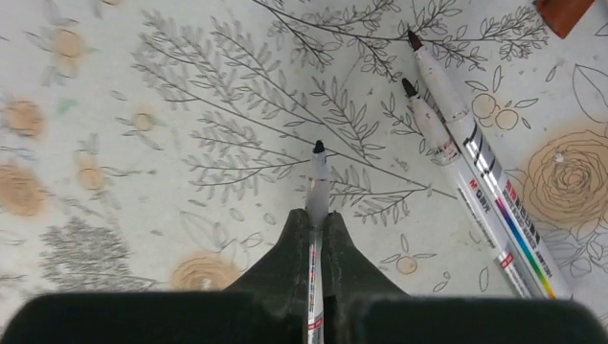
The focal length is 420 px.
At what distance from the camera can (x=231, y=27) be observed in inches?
6.30

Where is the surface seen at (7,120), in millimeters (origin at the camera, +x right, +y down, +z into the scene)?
(-135, -23, 192)

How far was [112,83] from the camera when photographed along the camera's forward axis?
177 mm

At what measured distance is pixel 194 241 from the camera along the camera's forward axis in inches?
7.86

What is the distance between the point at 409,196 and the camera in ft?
0.567

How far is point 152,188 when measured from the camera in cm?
19.2

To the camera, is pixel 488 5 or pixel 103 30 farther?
pixel 103 30

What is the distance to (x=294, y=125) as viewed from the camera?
0.170 meters

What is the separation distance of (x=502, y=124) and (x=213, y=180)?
0.122m

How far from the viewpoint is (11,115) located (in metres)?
0.191

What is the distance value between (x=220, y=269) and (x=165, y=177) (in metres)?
0.052

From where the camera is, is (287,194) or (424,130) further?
(287,194)

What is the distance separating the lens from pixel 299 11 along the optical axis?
0.154 meters

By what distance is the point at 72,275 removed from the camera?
0.220m

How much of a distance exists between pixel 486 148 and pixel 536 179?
0.094ft

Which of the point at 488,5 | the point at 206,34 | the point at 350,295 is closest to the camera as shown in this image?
the point at 350,295

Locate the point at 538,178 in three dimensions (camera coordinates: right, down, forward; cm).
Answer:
(9.3, 0.3, 16.1)

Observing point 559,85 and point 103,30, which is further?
point 103,30

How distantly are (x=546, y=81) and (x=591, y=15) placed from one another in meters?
0.025

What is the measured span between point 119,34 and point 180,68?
2.8cm

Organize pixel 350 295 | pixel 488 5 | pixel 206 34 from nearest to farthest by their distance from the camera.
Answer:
pixel 350 295, pixel 488 5, pixel 206 34

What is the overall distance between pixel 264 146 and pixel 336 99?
1.43 inches

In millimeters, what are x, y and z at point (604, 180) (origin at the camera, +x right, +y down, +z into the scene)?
(118, 3, 157)
